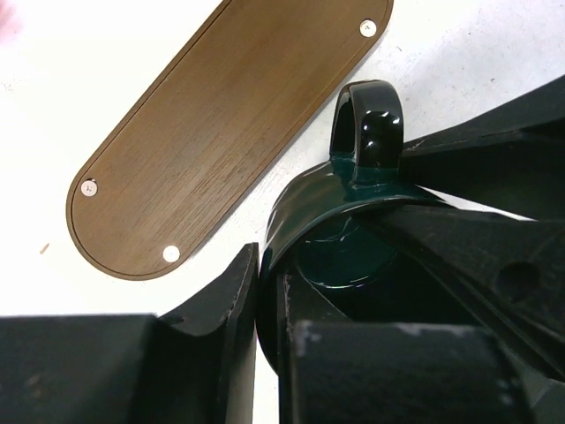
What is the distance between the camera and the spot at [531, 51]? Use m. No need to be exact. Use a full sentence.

The spot at [531, 51] has a depth from the camera of 0.28 meters.

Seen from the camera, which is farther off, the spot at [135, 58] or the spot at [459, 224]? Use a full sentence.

For the spot at [135, 58] versus the spot at [459, 224], the deeper object is the spot at [135, 58].

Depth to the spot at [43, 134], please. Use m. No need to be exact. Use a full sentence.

In this image, the depth of the spot at [43, 134] is roughly 0.27 meters.

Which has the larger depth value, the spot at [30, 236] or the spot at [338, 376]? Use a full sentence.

Between the spot at [30, 236] and the spot at [338, 376], the more distant from the lens is the spot at [30, 236].

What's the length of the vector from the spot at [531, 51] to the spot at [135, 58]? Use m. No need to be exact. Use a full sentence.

The Euclidean distance from the spot at [531, 51] to the spot at [135, 58] measures 0.32 meters.

